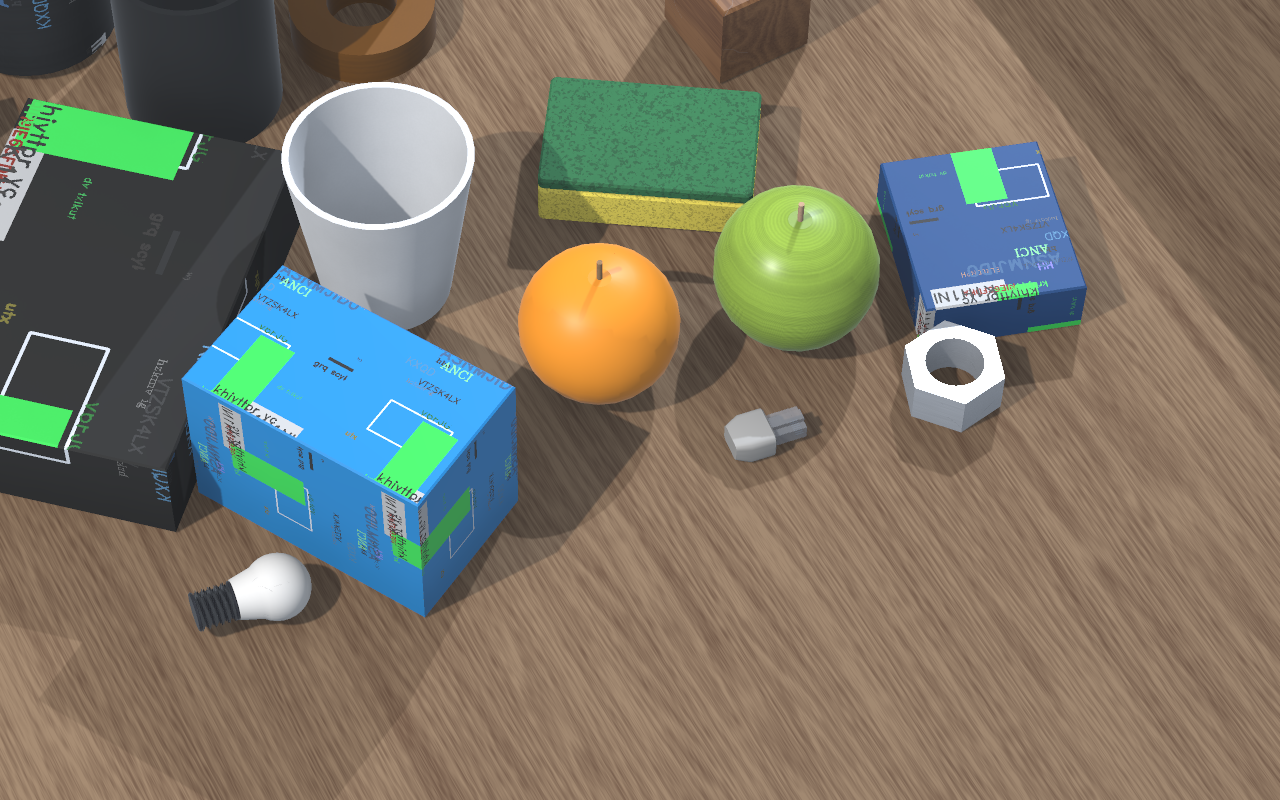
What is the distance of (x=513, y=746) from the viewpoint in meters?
1.396

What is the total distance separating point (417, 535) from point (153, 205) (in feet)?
0.701

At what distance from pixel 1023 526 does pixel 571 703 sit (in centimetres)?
20.5

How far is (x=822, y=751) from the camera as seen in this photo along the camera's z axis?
4.582ft

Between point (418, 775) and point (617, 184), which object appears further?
point (617, 184)

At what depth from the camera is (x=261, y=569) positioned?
1.412 metres

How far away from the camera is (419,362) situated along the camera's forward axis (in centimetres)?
140.6

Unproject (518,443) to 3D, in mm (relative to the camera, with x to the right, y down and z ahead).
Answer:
(-51, 18, 1482)

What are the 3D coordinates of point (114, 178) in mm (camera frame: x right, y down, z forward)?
(-224, -94, 1506)

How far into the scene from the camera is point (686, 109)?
1.556m

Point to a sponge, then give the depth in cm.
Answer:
(647, 154), 154.0 cm

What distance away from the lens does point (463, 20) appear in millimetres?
1622

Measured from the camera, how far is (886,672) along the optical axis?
141.9cm

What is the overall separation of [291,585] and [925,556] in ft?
0.852

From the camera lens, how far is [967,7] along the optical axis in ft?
5.353

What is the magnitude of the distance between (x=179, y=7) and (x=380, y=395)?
28.3 centimetres

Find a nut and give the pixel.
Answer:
[955,354]

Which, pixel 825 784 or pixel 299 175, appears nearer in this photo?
pixel 825 784
